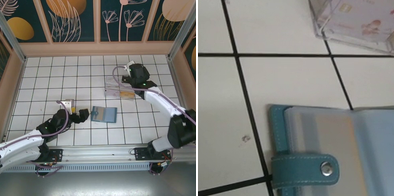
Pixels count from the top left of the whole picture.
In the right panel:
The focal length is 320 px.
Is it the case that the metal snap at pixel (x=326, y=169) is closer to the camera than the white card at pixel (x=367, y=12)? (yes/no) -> yes
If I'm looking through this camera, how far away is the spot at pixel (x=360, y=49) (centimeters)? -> Its depth is about 33.5 cm.
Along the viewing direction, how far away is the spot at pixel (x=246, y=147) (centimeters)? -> Around 22.4 cm.
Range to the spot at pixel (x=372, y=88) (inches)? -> I'd estimate 12.4 in.
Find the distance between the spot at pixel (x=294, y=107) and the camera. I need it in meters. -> The spot at pixel (x=294, y=107) sits about 0.249 m away.
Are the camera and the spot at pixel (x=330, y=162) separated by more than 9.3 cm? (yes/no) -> yes
